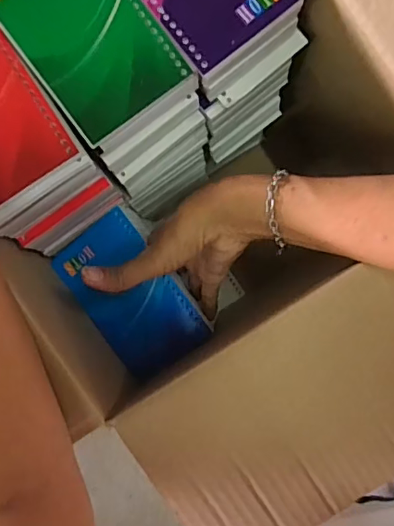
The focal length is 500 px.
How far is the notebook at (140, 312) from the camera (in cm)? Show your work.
Endpoints: (85, 229), (179, 359)
True span ≈ 13.6 cm
Span in pixels = √((179 - 85)² + (359 - 229)²) = 160 px
Depth = focal length · true span / span in pixels = 500 · 13.6 / 160 = 42.5 cm
